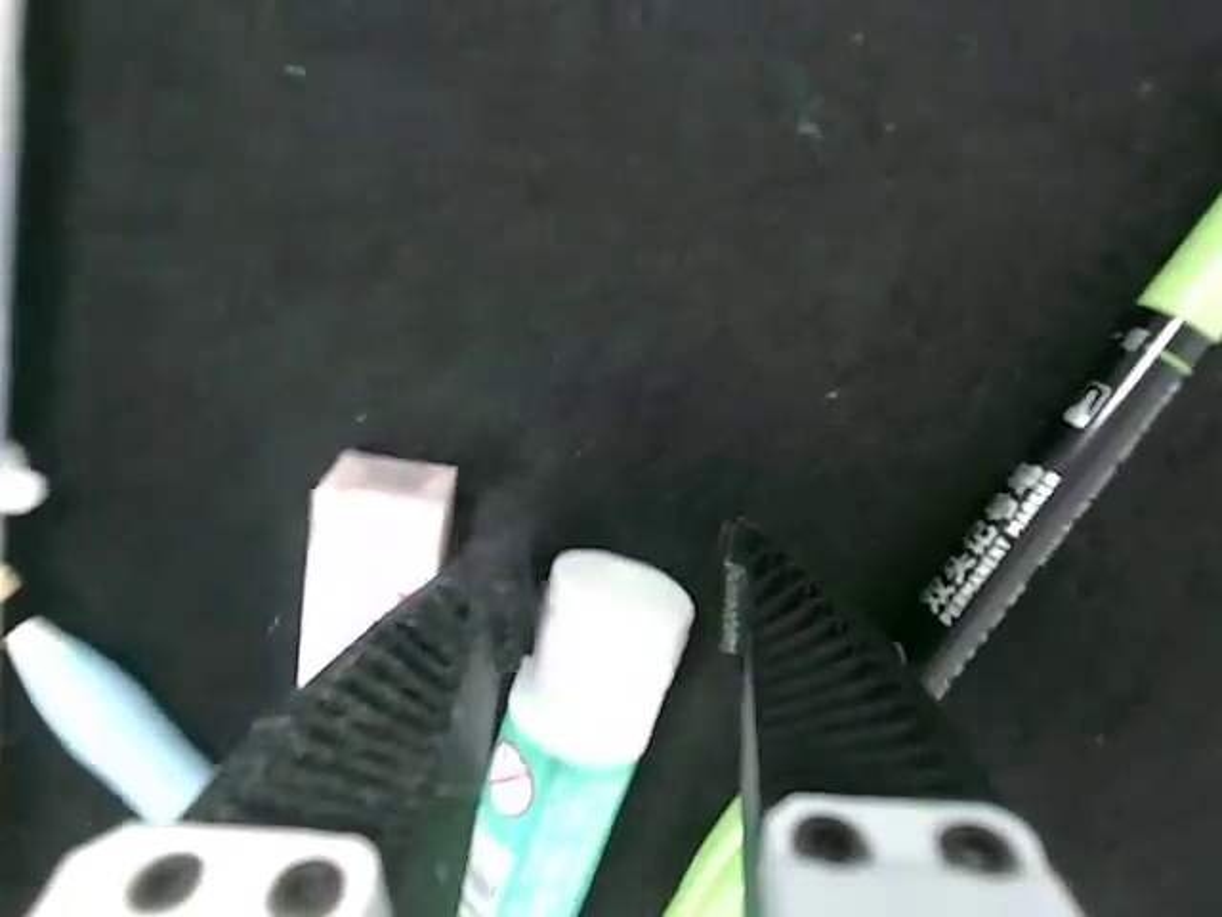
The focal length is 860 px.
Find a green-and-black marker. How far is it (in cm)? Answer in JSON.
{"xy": [1070, 461], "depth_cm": 11.7}
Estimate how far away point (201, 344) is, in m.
0.119
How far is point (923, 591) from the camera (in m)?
0.128
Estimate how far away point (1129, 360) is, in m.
0.114
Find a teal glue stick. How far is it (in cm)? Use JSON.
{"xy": [583, 677], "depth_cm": 12.0}
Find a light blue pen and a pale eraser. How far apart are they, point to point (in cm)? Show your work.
Light blue pen: pixel (105, 717), depth ~ 13.3 cm
Pale eraser: pixel (373, 545), depth ~ 11.8 cm
Offset in the image plane ~ 5.3 cm
Depth offset = 13.3 - 11.8 = 1.5 cm
Straight-line distance = sqrt(offset in the image plane**2 + depth offset**2) = sqrt(5.3**2 + 1.5**2) = 5.5 cm
